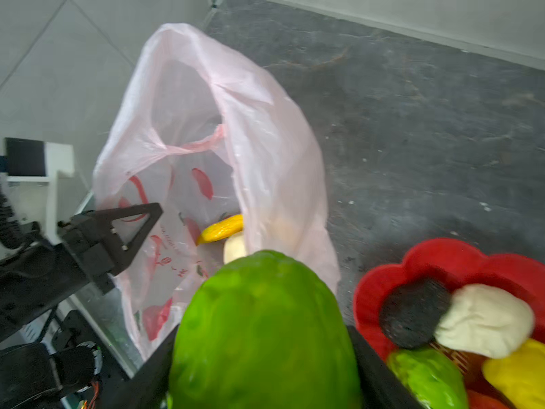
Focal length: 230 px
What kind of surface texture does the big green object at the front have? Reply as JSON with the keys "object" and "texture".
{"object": "big green object", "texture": "bumpy"}
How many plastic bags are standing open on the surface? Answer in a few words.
Just one bag
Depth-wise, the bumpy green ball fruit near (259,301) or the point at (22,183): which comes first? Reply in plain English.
Of the two, the bumpy green ball fruit near (259,301) and the point at (22,183), the one nearest the camera is the bumpy green ball fruit near (259,301).
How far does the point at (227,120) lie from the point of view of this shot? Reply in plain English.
From where the picture was taken, the point at (227,120) is about 0.195 meters away.
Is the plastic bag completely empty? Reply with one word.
No
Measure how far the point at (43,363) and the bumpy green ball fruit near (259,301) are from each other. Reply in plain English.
A string stretched from the point at (43,363) to the bumpy green ball fruit near (259,301) would measure 0.439 meters.
